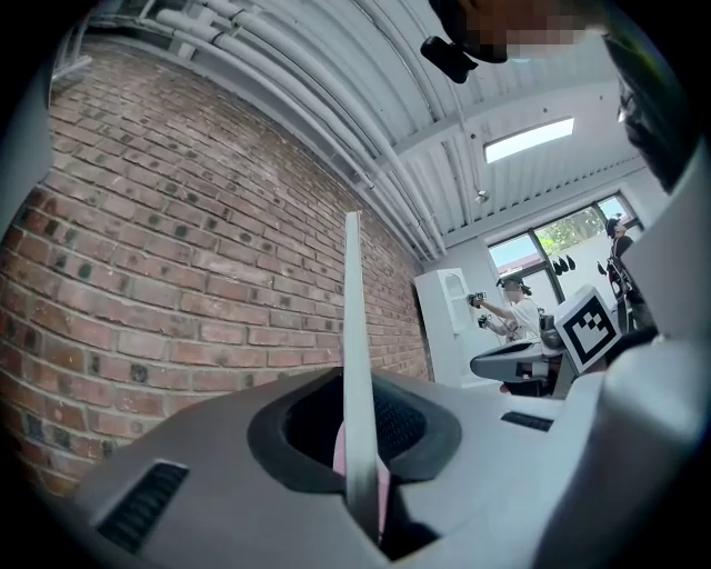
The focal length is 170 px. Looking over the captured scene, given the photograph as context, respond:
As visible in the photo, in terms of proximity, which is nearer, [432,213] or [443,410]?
[443,410]

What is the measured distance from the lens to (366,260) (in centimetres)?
109.9

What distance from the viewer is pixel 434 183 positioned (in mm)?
1771

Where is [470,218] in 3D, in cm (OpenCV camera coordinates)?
(196.8, -111.1, 238.3)

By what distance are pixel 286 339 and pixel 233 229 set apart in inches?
15.02

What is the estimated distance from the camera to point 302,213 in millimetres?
733

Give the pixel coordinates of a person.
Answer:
(517, 317)

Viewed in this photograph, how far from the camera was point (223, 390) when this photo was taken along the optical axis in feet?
0.977

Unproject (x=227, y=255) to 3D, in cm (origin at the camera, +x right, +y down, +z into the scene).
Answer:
(-36.0, -8.4, 41.0)

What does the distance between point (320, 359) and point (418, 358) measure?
44.01 inches

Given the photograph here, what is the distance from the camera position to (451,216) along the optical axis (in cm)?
234.6

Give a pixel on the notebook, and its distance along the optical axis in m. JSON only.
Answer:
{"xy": [352, 368], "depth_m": 0.088}

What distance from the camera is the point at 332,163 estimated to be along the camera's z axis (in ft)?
3.984

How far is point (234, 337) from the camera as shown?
0.368 m

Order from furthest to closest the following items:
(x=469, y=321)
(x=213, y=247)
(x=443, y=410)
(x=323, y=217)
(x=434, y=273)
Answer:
(x=434, y=273), (x=469, y=321), (x=323, y=217), (x=213, y=247), (x=443, y=410)

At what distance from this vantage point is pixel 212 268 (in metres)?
0.368

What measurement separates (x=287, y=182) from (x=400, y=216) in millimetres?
1408

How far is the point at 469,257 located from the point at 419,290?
1.556 meters

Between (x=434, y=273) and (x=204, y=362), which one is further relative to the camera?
(x=434, y=273)
